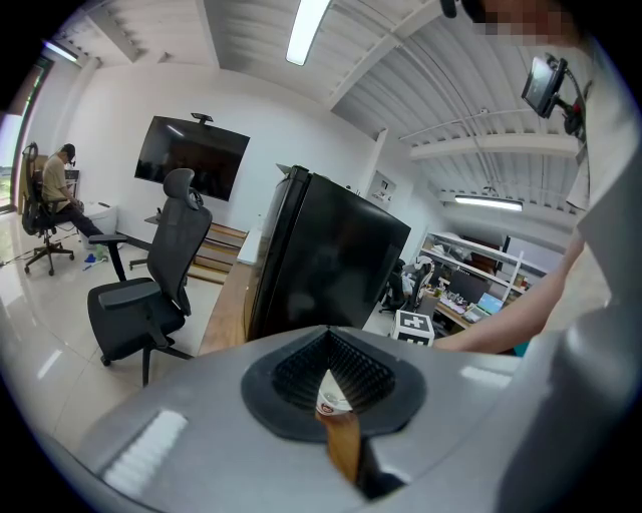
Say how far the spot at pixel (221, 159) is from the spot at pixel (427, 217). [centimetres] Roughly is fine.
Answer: about 369 centimetres
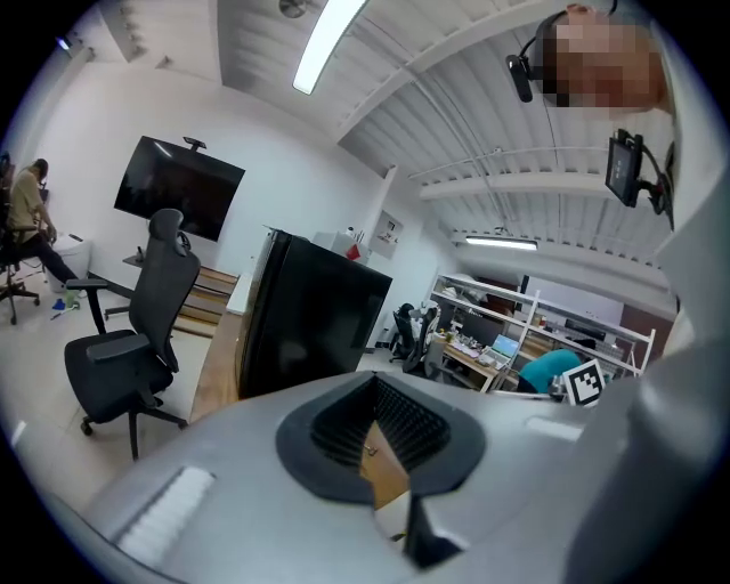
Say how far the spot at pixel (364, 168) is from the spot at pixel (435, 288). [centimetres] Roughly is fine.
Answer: about 262 centimetres
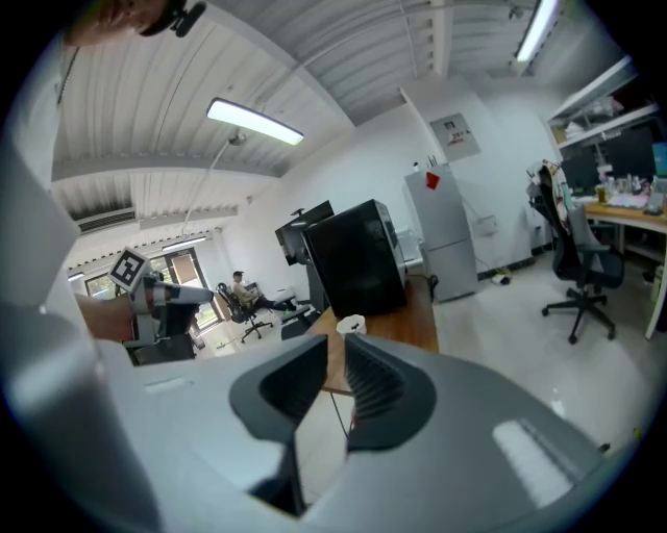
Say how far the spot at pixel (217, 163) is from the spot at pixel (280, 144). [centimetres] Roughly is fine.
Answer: about 102 centimetres
